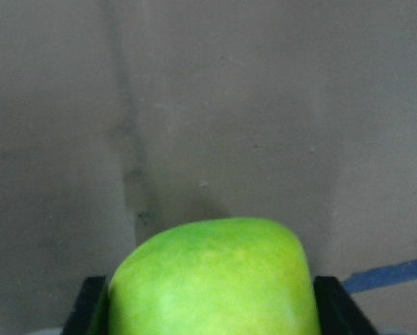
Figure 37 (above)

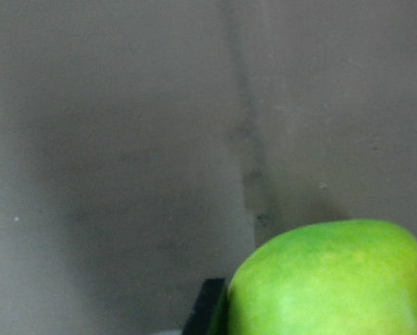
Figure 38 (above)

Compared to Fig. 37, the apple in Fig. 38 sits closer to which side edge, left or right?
Right
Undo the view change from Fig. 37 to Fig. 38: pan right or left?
Right
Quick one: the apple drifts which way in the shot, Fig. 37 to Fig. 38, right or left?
Right
